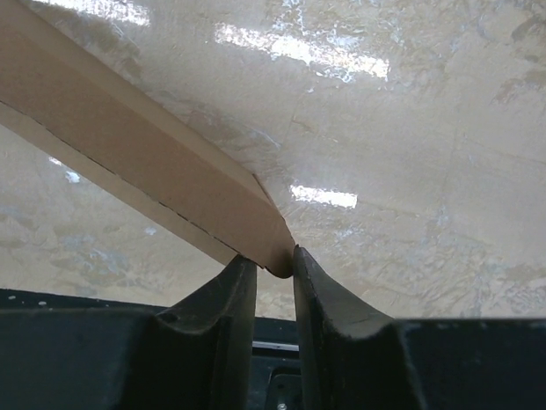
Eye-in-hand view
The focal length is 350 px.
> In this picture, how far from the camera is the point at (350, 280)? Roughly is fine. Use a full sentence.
The z-distance from the camera to the point at (350, 280) is 12 in.
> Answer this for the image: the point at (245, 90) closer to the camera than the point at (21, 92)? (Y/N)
N
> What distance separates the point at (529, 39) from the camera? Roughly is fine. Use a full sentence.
The range from the camera to the point at (529, 39) is 10 in.
